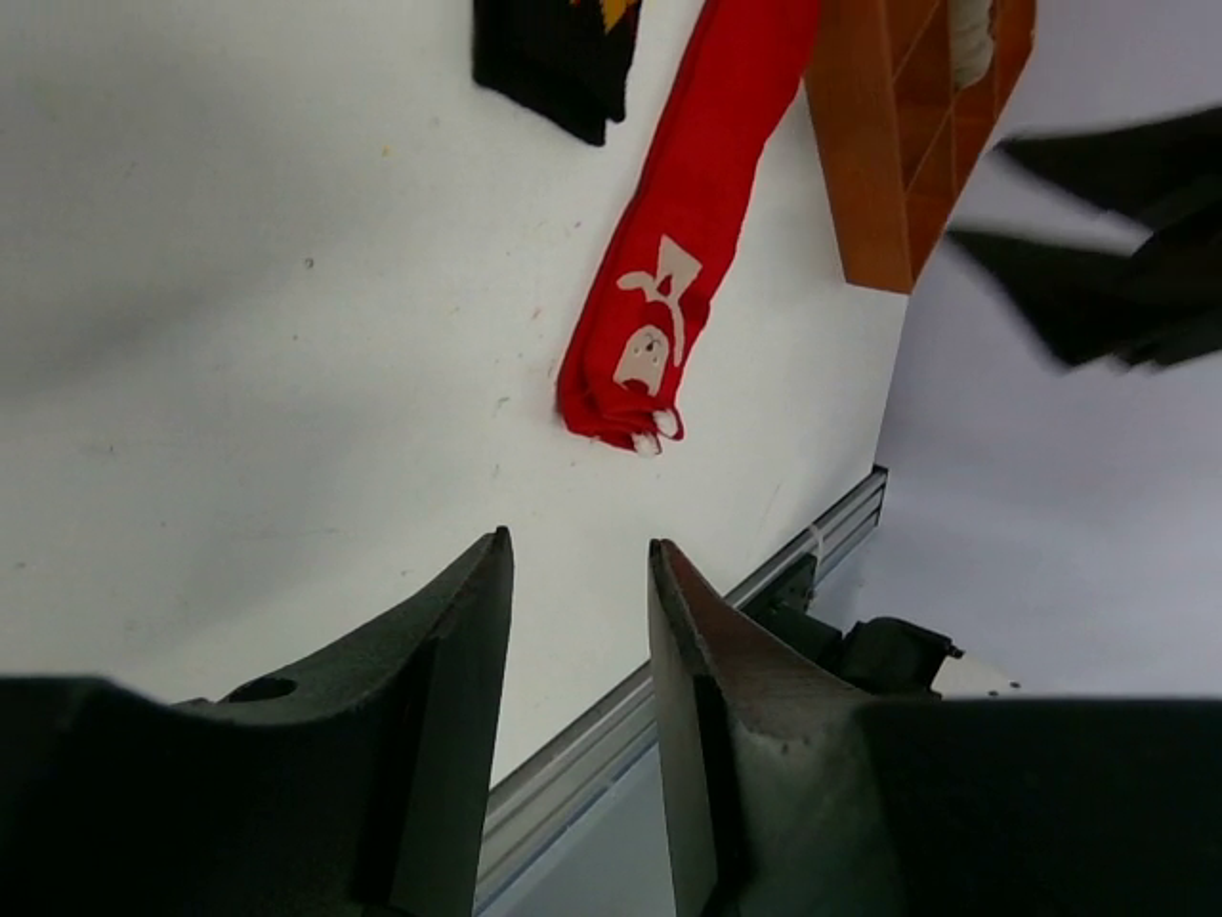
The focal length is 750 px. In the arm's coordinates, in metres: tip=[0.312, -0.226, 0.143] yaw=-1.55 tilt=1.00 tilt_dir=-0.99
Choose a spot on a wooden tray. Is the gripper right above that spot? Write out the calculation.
Wooden tray: at (888, 42)
Spot straight below the gripper: (243, 410)
Gap right in the picture ≈ 0.330 m
Gap up in the picture ≈ 0.119 m
Picture right, in the arm's axes = (cos(yaw), sin(yaw)) = (cos(-1.55), sin(-1.55)) = (0.021, -1.000)
Picture up, in the arm's axes = (-sin(yaw), cos(yaw)) = (1.000, 0.021)
Move = gap right × picture right + gap up × picture up = 0.330 × (0.021, -1.000) + 0.119 × (1.000, 0.021) = (0.126, -0.328) m
Target = tip + move = (0.312, -0.226) + (0.126, -0.328) = (0.438, -0.554) m
Length of the move = √(0.126² + (-0.328)²) = 0.351 m
Lined up (within 0.02 m)? 0.351 ≥ 0.02, so no
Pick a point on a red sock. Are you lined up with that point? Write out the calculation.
Red sock: at (669, 256)
Spot straight below the gripper: (243, 410)
Gap right in the picture ≈ 0.203 m
Gap up in the picture ≈ 0.023 m
Picture right, in the arm's axes = (cos(yaw), sin(yaw)) = (cos(-1.55), sin(-1.55)) = (0.021, -1.000)
Picture up, in the arm's axes = (-sin(yaw), cos(yaw)) = (1.000, 0.021)
Move = gap right × picture right + gap up × picture up = 0.203 × (0.021, -1.000) + 0.023 × (1.000, 0.021) = (0.027, -0.203) m
Target = tip + move = (0.312, -0.226) + (0.027, -0.203) = (0.339, -0.429) m
Length of the move = √(0.027² + (-0.203)²) = 0.205 m
Lined up (within 0.02 m)? 0.205 ≥ 0.02, so no
